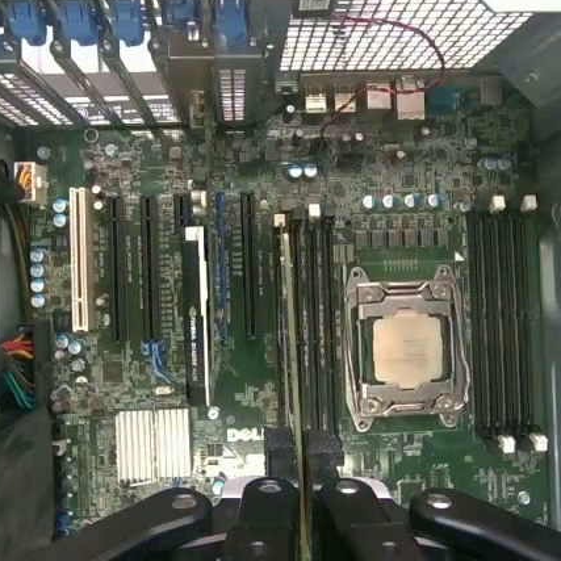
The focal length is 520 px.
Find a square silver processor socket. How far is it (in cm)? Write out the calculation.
Pixel: (410, 348)
Opposite edges: (401, 282), (409, 415)
Size in pixels = √((409 − 401)² + (415 − 282)²) = 133 px
Real size ≈ 8.3 cm
Distance from the camera = focal length × real size ÷ size in pixels = 520 × 8.3 ÷ 133 = 32.5 cm
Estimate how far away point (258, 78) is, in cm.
24.5
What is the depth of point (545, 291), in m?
0.332
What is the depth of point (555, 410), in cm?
32.4
